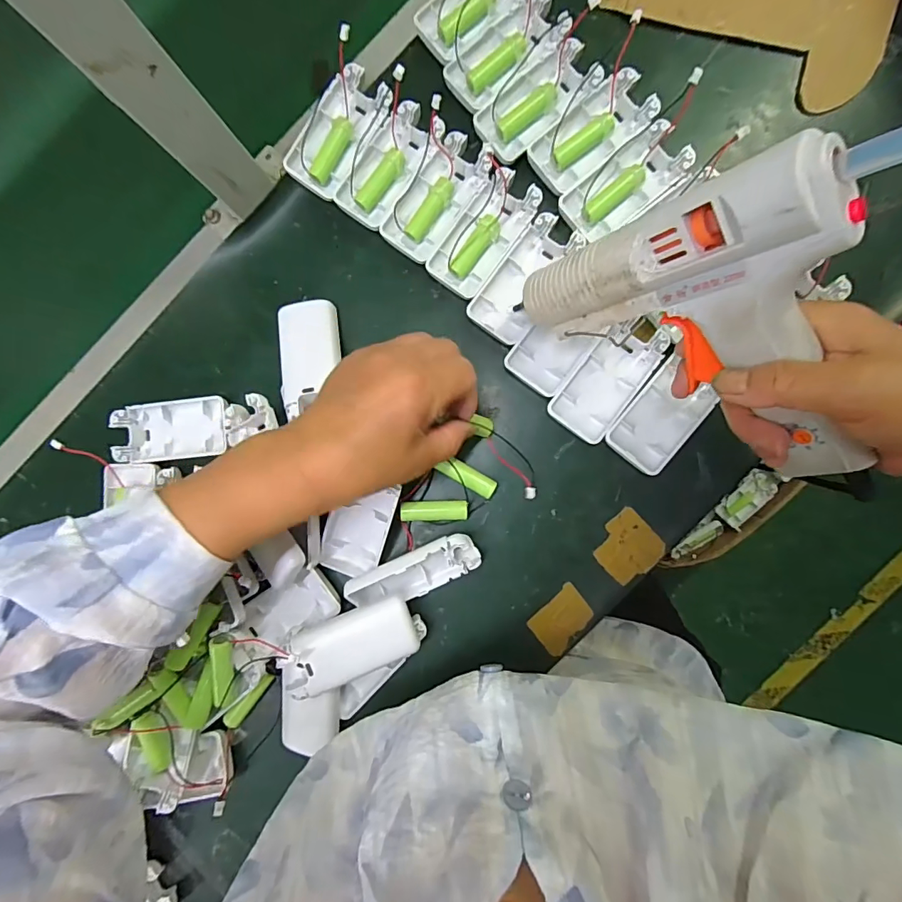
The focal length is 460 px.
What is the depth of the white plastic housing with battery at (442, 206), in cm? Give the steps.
Edges: (484, 146), (400, 252)
Real span: about 10.2 cm
Span in pixels = sqrt((484 - 400)^2 + (252 - 146)^2) = 135 px
Depth = focal length * real span / span in pixels = 460 * 10.2 / 135 = 34.8 cm
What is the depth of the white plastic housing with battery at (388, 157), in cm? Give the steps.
Edges: (419, 105), (348, 215)
Real span: about 10.1 cm
Span in pixels = sqrt((419 - 348)^2 + (215 - 105)^2) = 131 px
Depth = focal length * real span / span in pixels = 460 * 10.1 / 131 = 35.5 cm
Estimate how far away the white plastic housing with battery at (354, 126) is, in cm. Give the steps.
Edges: (365, 71), (297, 181)
Real span: about 10.1 cm
Span in pixels = sqrt((365 - 297)^2 + (181 - 71)^2) = 129 px
Depth = focal length * real span / span in pixels = 460 * 10.1 / 129 = 36.0 cm
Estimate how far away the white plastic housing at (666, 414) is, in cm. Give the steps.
Edges: (709, 386), (638, 470)
Real span: about 7.9 cm
Span in pixels = sqrt((709 - 638)^2 + (470 - 386)^2) = 110 px
Depth = focal length * real span / span in pixels = 460 * 7.9 / 110 = 33.0 cm
